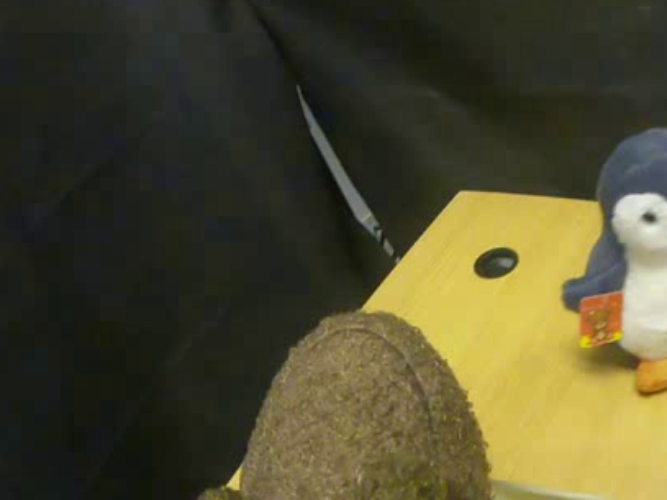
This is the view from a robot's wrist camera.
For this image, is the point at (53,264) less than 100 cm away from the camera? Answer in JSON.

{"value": true}

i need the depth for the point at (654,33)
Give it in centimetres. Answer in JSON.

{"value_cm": 43.4}

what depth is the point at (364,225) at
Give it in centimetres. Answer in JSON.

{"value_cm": 115.2}

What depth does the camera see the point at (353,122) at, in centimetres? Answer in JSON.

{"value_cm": 93.8}

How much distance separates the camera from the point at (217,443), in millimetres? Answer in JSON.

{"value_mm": 952}

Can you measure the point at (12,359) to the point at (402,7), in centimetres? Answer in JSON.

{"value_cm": 77.4}

